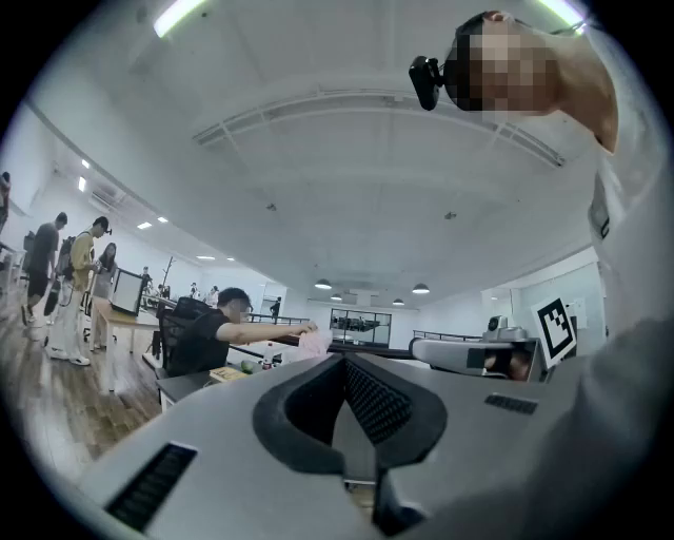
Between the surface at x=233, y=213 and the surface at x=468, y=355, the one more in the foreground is the surface at x=468, y=355.
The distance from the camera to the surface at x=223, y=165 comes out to 7.2 feet.
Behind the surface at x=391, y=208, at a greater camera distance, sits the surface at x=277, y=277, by 5.9 feet.
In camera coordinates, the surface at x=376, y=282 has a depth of 20.5 feet.
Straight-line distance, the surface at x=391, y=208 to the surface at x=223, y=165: 10.9 feet.
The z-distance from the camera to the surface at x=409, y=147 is 5.9 feet.
